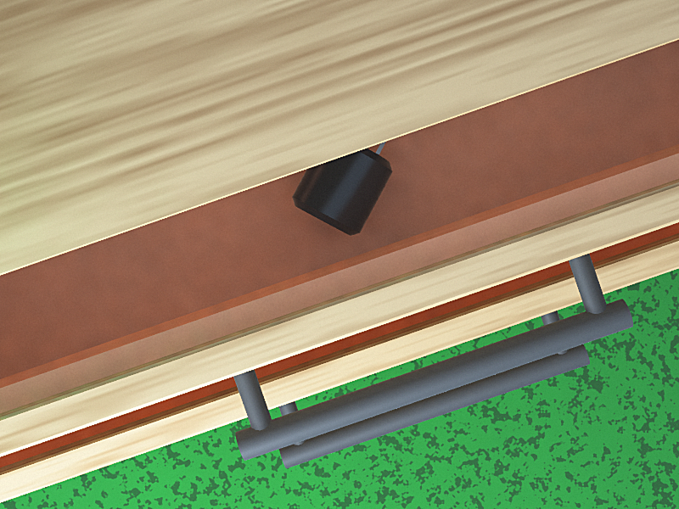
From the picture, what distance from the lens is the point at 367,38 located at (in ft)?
1.125

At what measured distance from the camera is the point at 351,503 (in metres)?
0.695

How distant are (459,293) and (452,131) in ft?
0.378

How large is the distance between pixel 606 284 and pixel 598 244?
0.117m

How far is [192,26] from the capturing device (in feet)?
1.125

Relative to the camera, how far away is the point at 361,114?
34.4 cm

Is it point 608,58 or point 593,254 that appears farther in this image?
point 593,254

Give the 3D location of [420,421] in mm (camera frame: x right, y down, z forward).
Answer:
(37, 77, 517)

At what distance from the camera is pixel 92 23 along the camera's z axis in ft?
1.125

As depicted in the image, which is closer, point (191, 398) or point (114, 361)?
point (114, 361)

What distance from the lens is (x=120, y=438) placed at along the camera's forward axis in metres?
0.470

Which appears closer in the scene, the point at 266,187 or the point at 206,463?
the point at 266,187

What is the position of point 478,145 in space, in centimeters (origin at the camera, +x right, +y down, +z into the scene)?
(5.6, -4.4, 45.3)

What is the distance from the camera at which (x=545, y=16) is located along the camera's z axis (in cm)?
34.3

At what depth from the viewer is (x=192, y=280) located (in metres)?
0.454

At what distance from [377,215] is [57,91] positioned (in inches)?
6.06

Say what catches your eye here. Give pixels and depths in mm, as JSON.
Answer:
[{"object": "plug", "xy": [344, 189], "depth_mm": 420}]

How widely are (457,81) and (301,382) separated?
173 mm
